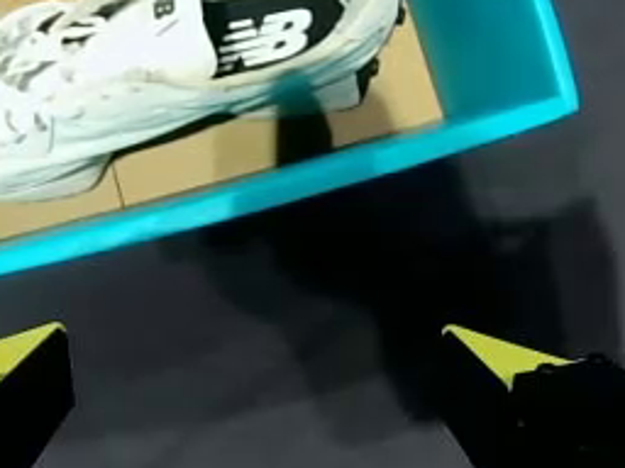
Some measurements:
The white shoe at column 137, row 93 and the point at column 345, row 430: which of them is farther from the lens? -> The point at column 345, row 430 sits farther back.
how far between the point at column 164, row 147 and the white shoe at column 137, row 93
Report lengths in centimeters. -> Best guess: 11.4 centimeters.
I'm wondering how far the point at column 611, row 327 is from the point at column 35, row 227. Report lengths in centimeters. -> Somewhere around 43.0 centimeters.
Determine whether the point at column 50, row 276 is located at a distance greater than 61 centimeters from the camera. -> no
